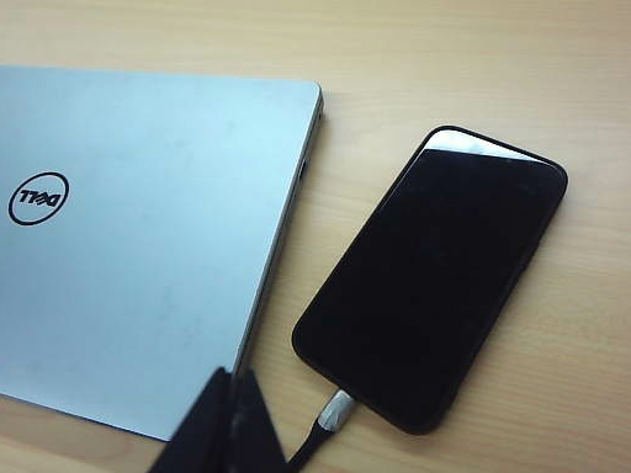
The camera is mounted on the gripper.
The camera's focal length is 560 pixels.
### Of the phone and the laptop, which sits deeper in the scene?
laptop

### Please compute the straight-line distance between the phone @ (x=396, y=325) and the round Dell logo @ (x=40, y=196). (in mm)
235

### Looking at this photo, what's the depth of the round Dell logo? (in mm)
359

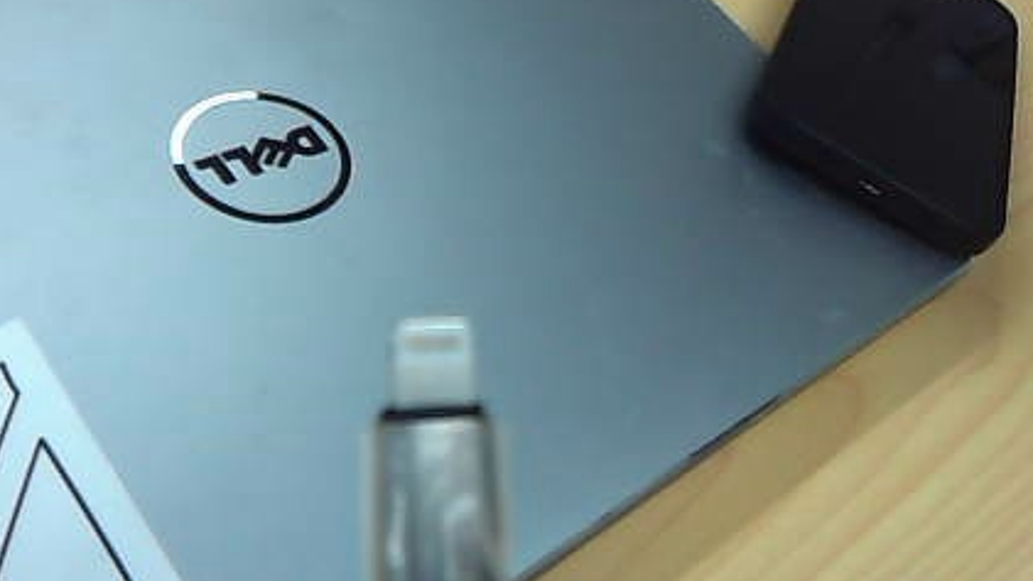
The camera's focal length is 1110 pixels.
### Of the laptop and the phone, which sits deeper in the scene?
phone

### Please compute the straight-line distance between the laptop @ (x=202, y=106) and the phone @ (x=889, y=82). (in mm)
202

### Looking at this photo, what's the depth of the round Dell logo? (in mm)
259

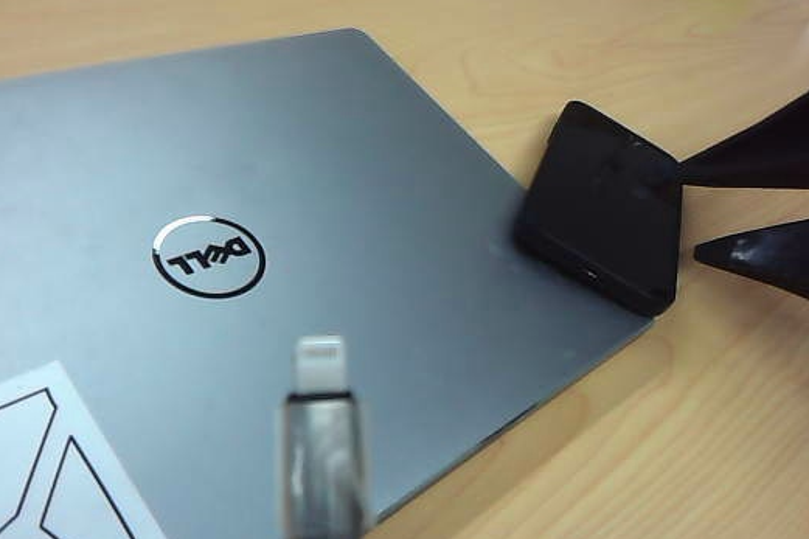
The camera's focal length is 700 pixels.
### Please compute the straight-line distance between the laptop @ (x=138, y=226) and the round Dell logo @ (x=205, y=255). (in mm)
26

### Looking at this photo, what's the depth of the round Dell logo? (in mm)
261

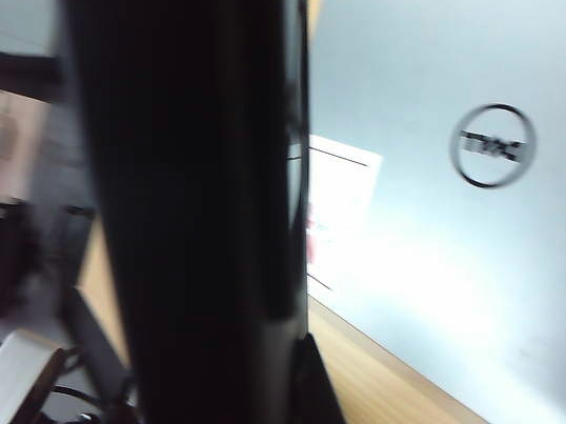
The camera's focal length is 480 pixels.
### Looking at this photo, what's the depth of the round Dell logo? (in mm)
223

